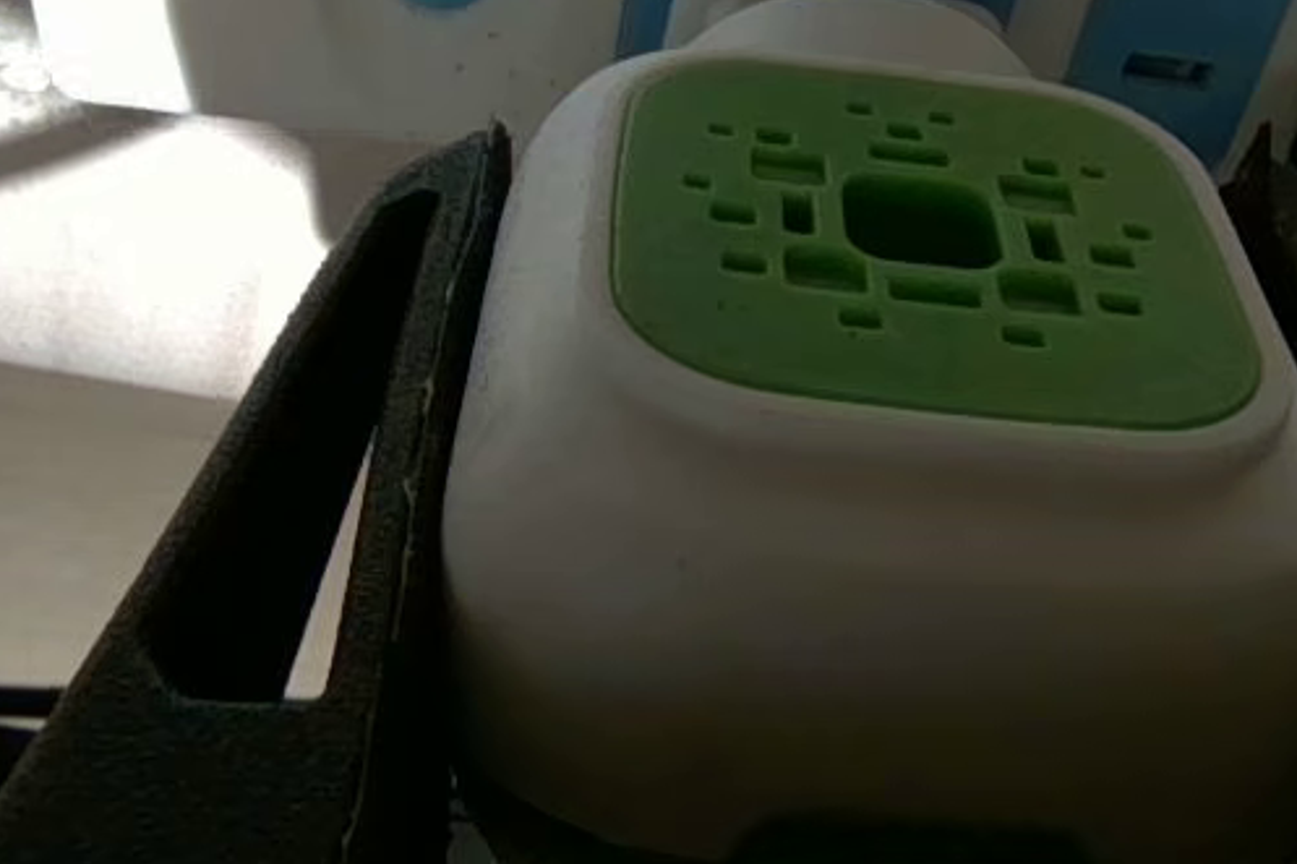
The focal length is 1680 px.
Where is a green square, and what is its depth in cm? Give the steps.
Location: (909, 241)
Endpoints: (613, 210), (1228, 278)
Size in the image = sqrt((1228 - 613)**2 + (278 - 210)**2) = 619 px
Actual size ~ 3.3 cm
Depth = focal length * actual size / size in the image = 1680 * 3.3 / 619 = 9.0 cm
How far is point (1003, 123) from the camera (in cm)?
9.7
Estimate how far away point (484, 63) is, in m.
0.151
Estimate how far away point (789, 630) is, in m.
0.075
